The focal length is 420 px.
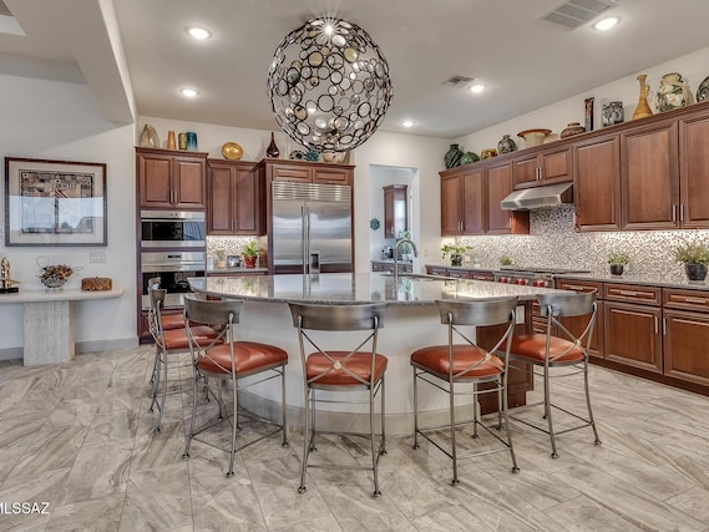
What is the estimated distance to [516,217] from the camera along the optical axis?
5852mm

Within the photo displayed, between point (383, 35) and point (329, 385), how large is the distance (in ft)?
10.3

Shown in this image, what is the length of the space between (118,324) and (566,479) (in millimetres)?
4856

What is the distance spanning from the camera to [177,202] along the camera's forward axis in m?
5.42

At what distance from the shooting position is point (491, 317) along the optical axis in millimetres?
2188

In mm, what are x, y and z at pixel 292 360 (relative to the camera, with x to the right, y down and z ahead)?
(-421, 634, 2797)

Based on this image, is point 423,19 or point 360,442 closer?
point 360,442

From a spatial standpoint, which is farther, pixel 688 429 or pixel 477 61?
pixel 477 61

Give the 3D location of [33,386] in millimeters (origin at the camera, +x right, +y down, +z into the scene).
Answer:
(-2859, 1074, 3629)

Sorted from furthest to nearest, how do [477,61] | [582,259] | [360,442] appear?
[582,259]
[477,61]
[360,442]

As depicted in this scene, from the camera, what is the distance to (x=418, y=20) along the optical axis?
3.51 metres

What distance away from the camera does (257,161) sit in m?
6.38

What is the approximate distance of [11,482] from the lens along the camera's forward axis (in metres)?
2.13

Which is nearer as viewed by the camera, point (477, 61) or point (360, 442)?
point (360, 442)

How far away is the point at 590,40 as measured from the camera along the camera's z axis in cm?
391

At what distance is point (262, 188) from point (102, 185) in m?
2.04

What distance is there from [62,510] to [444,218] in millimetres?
6288

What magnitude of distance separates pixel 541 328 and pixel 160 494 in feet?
14.2

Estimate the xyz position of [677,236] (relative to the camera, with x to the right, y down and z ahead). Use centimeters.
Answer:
(325, -30, 435)

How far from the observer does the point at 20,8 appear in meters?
3.22

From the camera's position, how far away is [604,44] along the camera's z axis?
13.1ft

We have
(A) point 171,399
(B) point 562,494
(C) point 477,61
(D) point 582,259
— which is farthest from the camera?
(D) point 582,259

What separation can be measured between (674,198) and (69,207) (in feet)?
20.8
